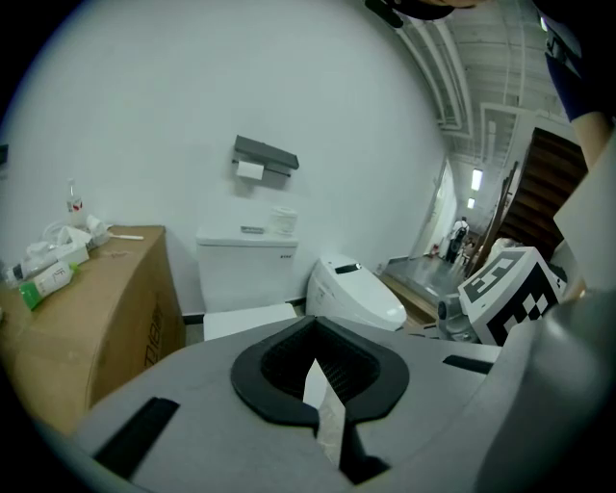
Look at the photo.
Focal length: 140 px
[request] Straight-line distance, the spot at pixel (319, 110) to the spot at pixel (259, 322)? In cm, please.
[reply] Approx. 103.1 centimeters.
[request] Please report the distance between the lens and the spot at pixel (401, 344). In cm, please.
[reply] Approx. 5.7 centimeters.
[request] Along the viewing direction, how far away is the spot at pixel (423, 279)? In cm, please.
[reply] Approx. 176.8 centimeters.
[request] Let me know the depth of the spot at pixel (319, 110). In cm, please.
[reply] Approx. 60.2 centimeters.
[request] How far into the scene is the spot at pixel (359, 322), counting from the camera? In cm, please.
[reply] Approx. 71.1 centimeters.
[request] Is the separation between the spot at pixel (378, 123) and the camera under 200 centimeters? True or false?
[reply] True.
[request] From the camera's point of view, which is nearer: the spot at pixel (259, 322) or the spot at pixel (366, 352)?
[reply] The spot at pixel (366, 352).
